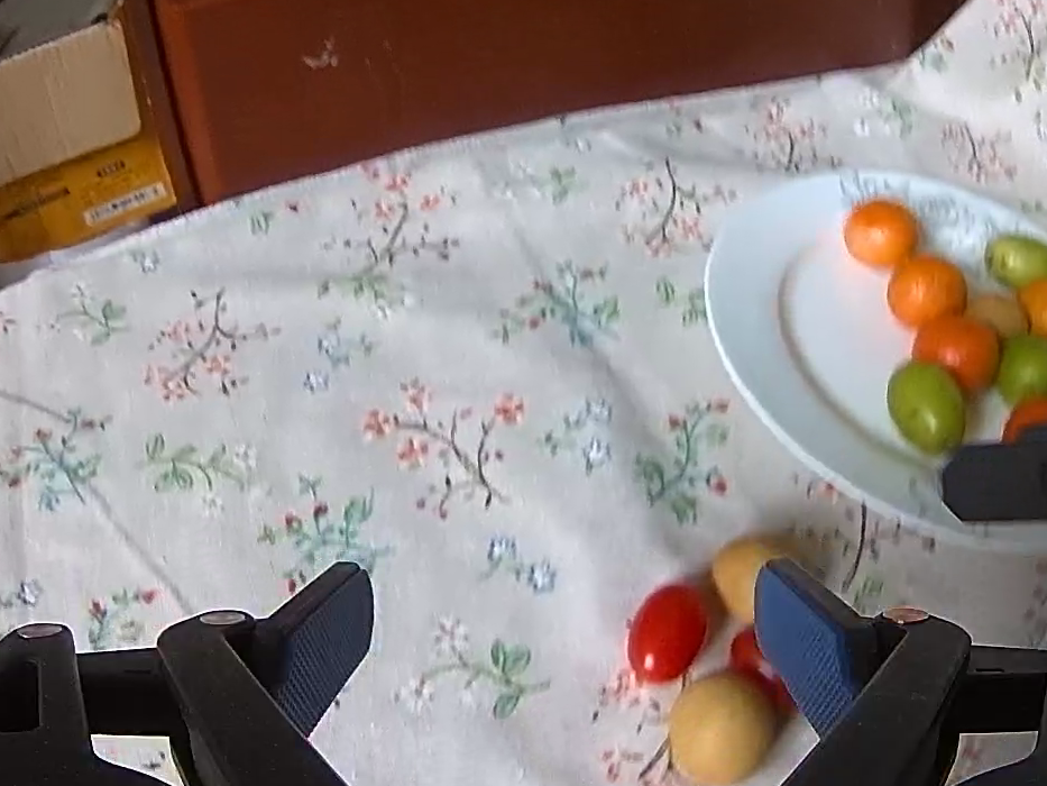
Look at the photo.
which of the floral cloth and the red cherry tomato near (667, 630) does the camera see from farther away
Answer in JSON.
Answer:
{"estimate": "floral cloth"}
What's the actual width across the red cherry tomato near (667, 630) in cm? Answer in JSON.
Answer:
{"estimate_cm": 2.1}
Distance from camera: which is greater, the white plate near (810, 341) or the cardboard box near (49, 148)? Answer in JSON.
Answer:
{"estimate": "cardboard box"}
